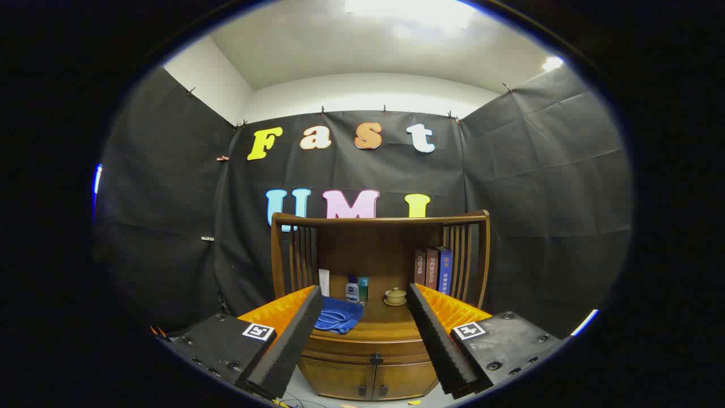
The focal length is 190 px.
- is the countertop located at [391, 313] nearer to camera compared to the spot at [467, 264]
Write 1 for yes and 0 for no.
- 0
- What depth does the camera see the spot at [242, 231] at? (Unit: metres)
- 1.065 m
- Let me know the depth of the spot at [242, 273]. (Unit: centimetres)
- 104.3 cm
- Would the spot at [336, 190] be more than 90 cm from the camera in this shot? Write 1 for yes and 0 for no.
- 1
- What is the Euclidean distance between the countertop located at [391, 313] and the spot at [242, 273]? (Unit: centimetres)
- 109.1 cm
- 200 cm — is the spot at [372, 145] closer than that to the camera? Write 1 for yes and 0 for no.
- 1
